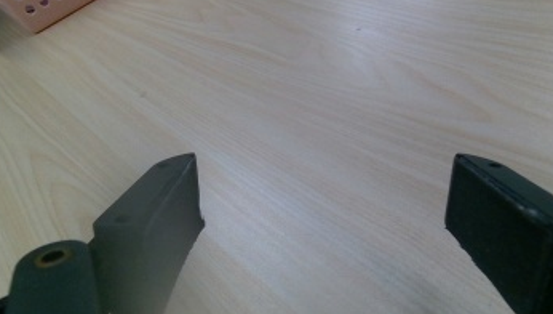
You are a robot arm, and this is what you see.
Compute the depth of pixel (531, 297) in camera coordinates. Approx. 68 mm.
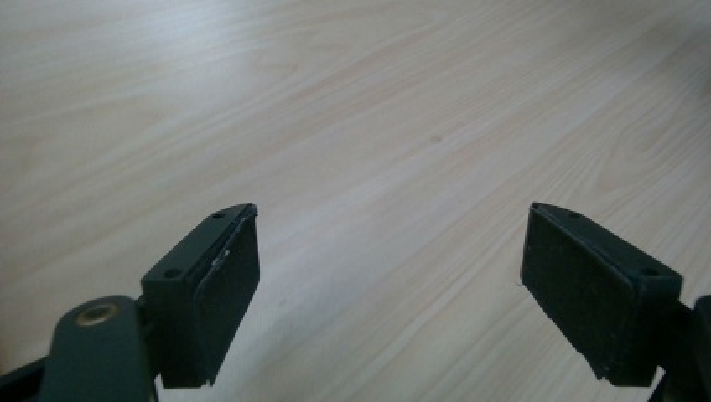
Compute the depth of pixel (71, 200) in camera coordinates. Approx. 158 mm.
